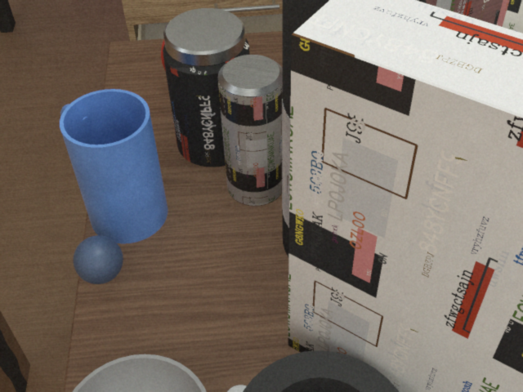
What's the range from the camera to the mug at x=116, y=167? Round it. 20 inches
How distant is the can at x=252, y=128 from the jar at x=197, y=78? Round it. 3 inches
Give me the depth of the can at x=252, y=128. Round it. 21 inches
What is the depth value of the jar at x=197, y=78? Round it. 22 inches
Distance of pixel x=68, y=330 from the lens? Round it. 55 inches
